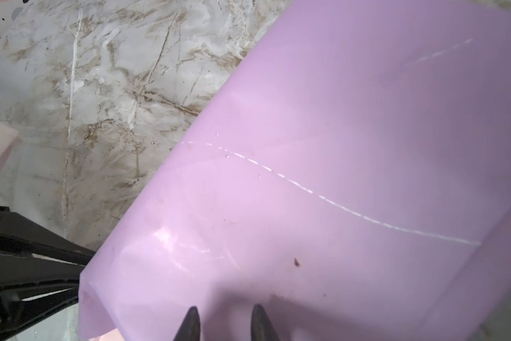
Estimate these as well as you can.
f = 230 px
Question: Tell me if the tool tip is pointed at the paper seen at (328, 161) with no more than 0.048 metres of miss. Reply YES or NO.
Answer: NO

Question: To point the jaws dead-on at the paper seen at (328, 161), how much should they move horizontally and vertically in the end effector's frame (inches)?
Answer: 1.7 inches to the right; 2.1 inches up

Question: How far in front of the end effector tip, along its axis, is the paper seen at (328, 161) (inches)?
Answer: 1.1 inches

